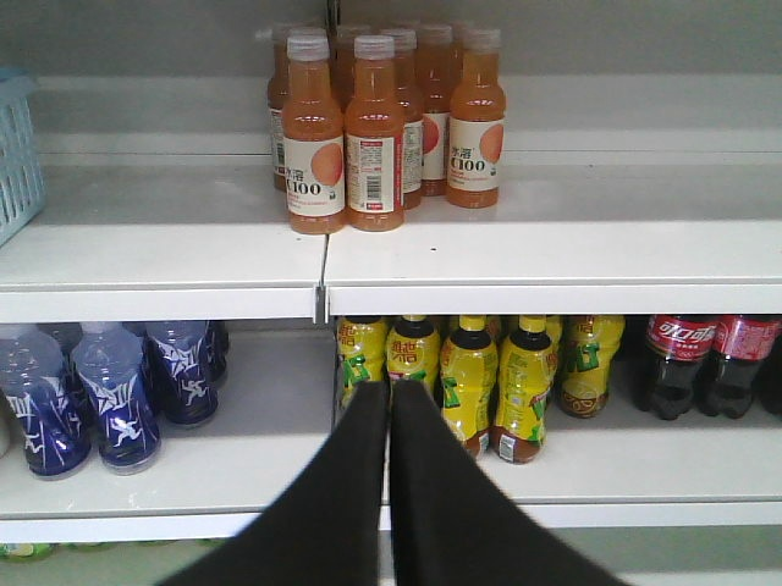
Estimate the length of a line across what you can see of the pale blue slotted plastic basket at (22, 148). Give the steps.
Physical size ≈ 16.1 cm
Opposite edges: (22, 70), (22, 226)
Size in pixels = 226 − 70 = 156 px
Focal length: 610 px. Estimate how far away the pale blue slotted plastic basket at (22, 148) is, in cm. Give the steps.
Depth = focal length × physical size / size in pixels = 610 × 16.1 / 156 = 63.0 cm
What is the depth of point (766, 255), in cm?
61.9
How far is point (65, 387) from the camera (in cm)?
70.6
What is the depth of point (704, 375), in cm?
81.8
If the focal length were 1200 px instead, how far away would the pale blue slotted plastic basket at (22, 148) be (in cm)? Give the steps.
Depth = focal length × physical size / size in pixels = 1200 × 16.1 / 156 = 123.8 cm
